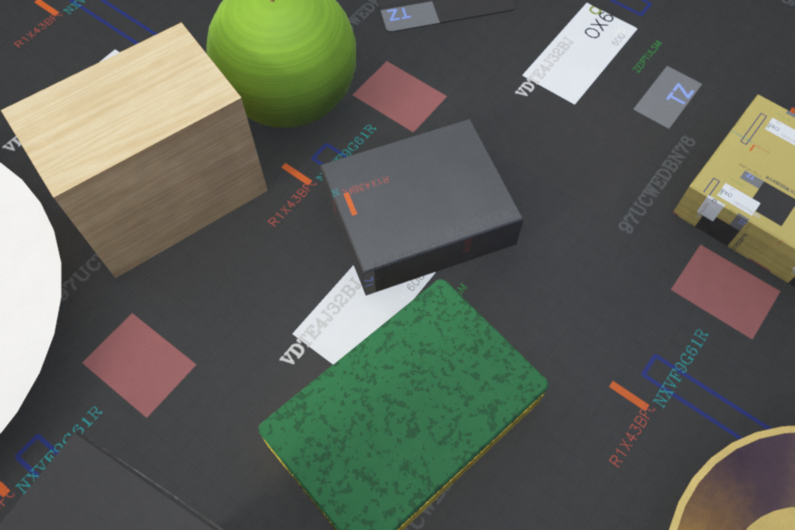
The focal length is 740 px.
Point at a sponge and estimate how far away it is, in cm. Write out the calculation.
Location: (403, 413)
Opposite edges: (308, 495), (503, 337)
Apparent span = √((503 − 308)² + (495 − 337)²) = 251 px
Actual span ≈ 11.3 cm
Depth = focal length × actual span / apparent span = 740 × 11.3 / 251 = 33.3 cm
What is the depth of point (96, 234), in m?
0.356
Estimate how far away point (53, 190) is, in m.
0.322
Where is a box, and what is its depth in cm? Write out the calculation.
Location: (420, 205)
Opposite edges: (340, 231), (500, 176)
Apparent span = √((500 − 340)² + (231 − 176)²) = 169 px
Actual span ≈ 8.8 cm
Depth = focal length × actual span / apparent span = 740 × 8.8 / 169 = 38.5 cm
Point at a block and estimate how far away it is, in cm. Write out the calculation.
Location: (142, 147)
Opposite edges: (53, 196), (236, 92)
Apparent span = √((236 − 53)² + (196 − 92)²) = 210 px
Actual span ≈ 9.3 cm
Depth = focal length × actual span / apparent span = 740 × 9.3 / 210 = 32.8 cm
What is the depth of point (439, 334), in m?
0.349
